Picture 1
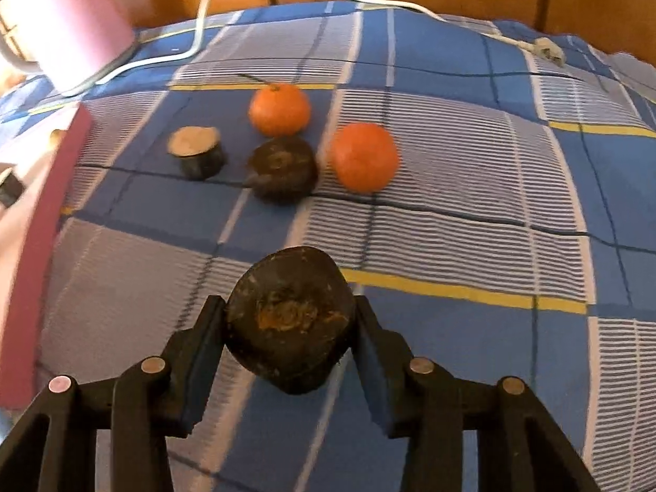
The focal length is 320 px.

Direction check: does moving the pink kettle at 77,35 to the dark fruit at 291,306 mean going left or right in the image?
Right.

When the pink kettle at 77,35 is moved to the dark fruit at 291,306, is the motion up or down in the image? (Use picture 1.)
Down.

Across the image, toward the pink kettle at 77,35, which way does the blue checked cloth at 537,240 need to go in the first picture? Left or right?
Left.

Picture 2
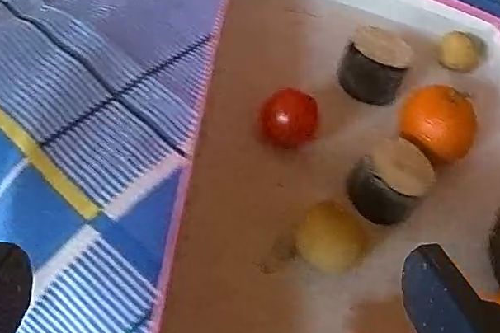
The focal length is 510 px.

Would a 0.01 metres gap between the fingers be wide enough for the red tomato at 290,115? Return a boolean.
False

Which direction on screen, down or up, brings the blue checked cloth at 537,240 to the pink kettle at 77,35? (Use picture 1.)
Up.

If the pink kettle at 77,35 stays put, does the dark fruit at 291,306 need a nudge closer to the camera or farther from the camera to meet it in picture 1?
Farther.

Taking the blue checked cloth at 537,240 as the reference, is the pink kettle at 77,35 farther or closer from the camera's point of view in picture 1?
Farther.

